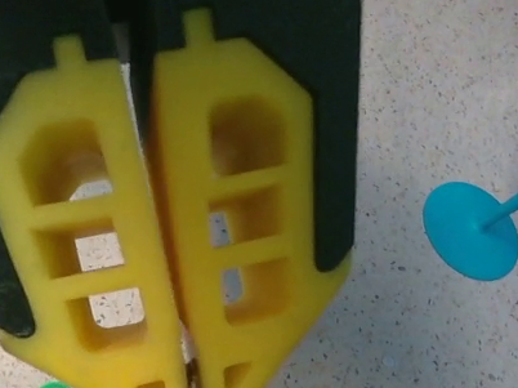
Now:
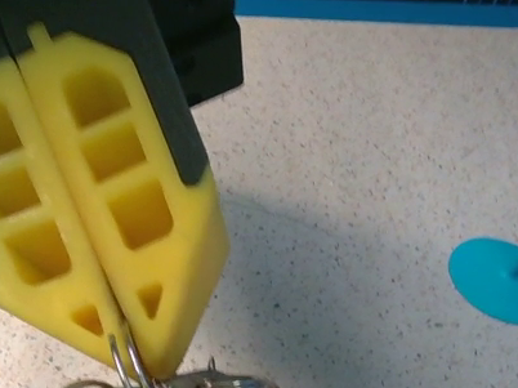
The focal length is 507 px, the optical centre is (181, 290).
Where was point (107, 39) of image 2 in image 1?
moved
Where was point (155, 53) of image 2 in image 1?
moved
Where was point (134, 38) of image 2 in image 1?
moved
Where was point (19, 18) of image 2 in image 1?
moved
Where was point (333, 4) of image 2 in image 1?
out of view
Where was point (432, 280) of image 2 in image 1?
[405, 220]
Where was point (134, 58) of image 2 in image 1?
moved
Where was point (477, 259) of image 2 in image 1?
[452, 205]
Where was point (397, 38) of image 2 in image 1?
out of view
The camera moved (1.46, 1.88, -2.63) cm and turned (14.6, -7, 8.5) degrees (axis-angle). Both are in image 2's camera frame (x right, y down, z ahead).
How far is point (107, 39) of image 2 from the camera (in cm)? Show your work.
Same point in image 1: it moved, so can't triangulate
Depth ≈ 9.0 cm
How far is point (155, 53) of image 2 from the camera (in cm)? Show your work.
Same point in image 1: it moved, so can't triangulate
Depth ≈ 9.0 cm
